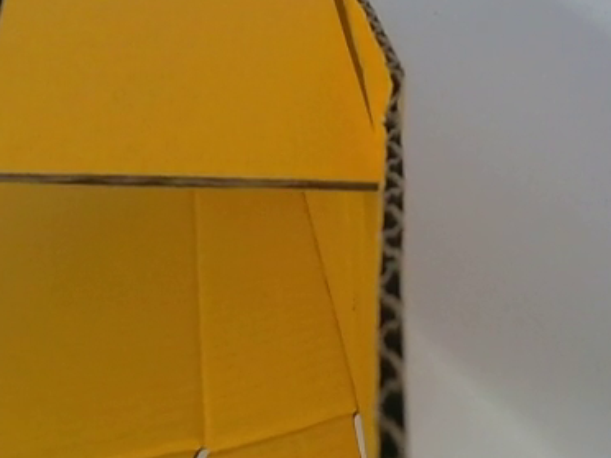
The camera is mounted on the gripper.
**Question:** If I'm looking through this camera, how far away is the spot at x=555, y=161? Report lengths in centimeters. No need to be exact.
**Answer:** 28

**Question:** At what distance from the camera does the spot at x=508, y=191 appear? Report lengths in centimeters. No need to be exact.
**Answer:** 28

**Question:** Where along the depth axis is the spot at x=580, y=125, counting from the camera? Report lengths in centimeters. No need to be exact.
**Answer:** 29

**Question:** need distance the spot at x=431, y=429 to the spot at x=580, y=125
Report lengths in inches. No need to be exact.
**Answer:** 6

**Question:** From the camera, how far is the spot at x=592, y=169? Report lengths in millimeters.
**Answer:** 279

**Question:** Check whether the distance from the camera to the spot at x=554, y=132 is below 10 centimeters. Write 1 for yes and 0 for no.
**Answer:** 0

